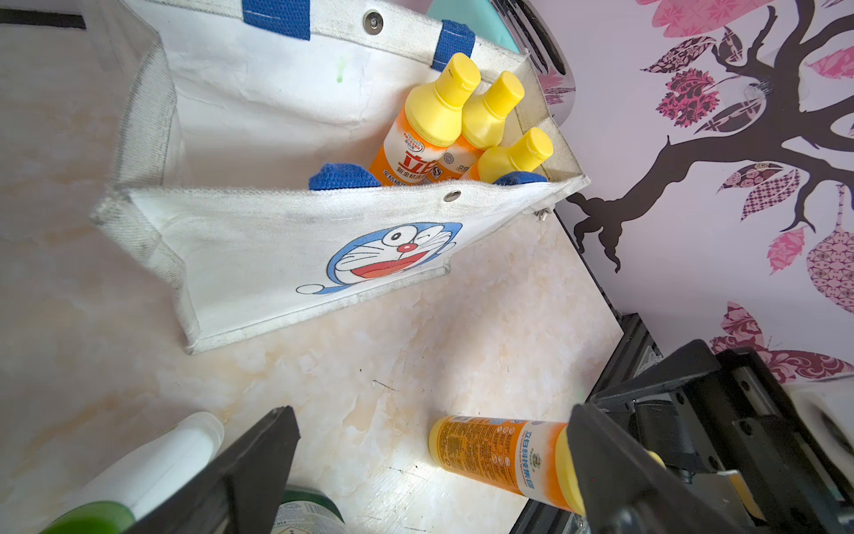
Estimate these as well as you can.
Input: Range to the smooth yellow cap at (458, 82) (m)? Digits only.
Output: 0.226
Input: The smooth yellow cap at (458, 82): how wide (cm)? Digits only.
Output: 2.7
